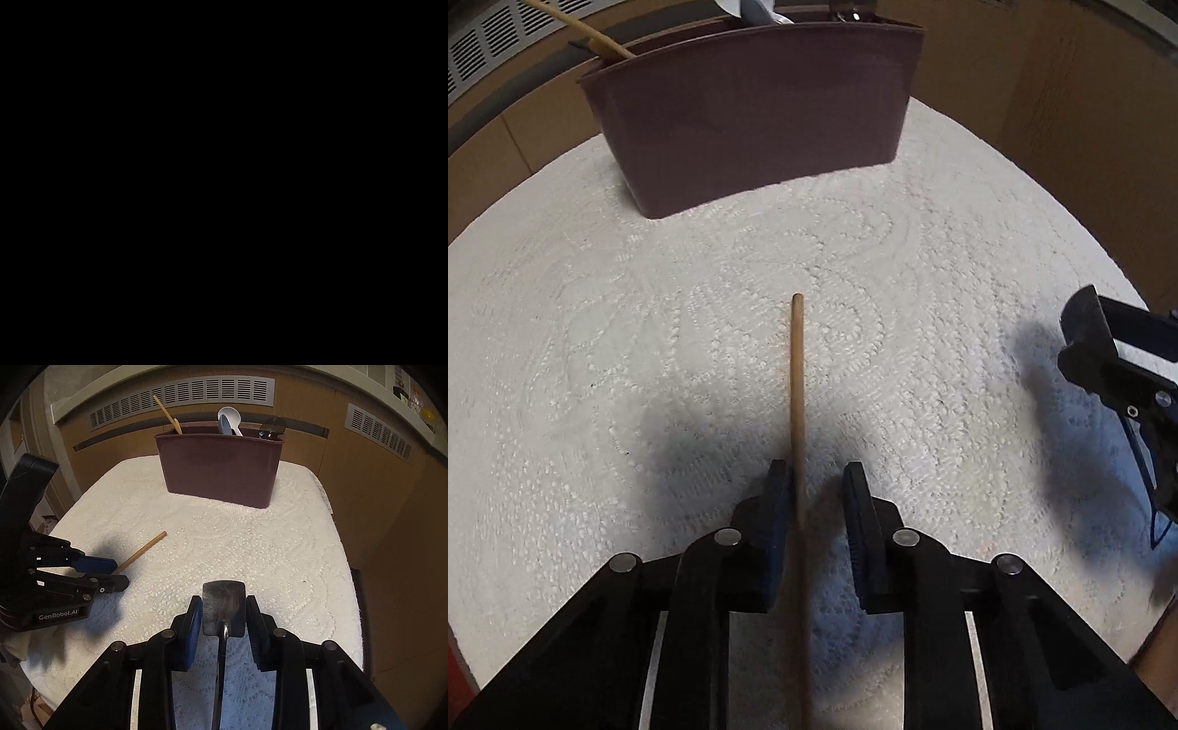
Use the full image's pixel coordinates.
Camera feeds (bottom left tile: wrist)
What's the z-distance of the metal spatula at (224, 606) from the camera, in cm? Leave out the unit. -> 11.0
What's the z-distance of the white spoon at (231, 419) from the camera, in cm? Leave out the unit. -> 20.9
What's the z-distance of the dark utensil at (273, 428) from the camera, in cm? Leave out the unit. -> 19.5
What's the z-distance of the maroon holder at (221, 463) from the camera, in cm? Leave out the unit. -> 20.8
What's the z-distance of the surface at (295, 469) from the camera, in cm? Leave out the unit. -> 35.7
